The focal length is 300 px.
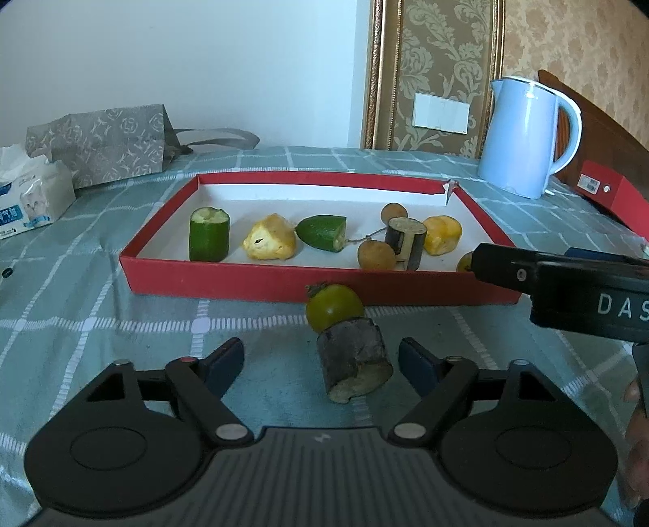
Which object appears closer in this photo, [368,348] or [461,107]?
[368,348]

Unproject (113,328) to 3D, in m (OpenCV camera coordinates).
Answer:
(-0.145, 0.040, 0.172)

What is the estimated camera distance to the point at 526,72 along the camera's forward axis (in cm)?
67.2

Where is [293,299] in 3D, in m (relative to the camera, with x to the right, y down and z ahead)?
(-0.020, 0.020, 0.206)

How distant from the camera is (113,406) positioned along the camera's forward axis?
0.193ft

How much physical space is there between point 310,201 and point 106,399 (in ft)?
1.016

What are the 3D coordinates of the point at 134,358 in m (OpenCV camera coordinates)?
(-0.116, 0.054, 0.157)

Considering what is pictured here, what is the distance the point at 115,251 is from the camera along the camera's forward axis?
0.818 ft

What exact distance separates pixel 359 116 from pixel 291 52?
0.240m

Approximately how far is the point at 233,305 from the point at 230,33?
70.8 centimetres

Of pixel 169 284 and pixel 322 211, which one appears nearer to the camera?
pixel 169 284

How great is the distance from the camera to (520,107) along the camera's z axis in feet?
1.378

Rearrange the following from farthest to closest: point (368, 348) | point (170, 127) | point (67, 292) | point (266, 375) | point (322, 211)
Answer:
point (170, 127) > point (322, 211) > point (67, 292) > point (266, 375) > point (368, 348)

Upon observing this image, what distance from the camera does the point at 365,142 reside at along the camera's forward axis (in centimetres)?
68.7

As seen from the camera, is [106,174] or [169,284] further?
[106,174]

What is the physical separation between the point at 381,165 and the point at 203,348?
1.490 ft

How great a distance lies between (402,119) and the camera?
0.674 metres

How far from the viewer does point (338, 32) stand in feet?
1.950

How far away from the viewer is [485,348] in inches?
7.10

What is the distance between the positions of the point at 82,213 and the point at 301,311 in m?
0.362

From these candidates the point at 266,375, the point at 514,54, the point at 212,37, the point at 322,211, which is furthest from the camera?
the point at 514,54

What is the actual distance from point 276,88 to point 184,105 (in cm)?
23.5

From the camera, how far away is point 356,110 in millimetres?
686
